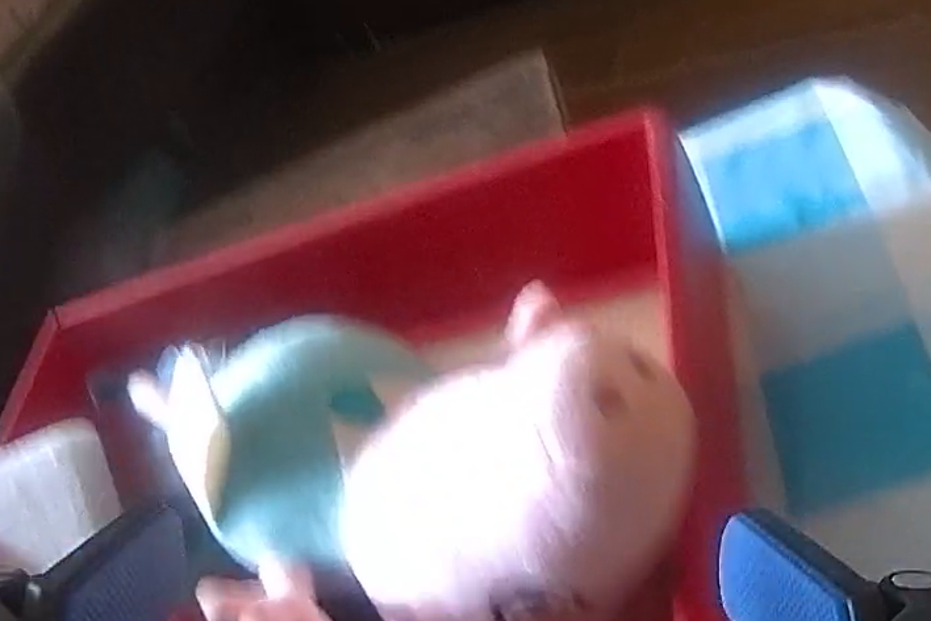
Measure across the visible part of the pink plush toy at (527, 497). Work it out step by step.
Physical size ≈ 6.8 cm
Opposite edges: (419, 389), (628, 598)
Apparent size = √((628 - 419)² + (598 - 389)²) = 296 px
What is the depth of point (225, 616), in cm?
21.0
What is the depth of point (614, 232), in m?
0.34
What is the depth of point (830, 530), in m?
0.26
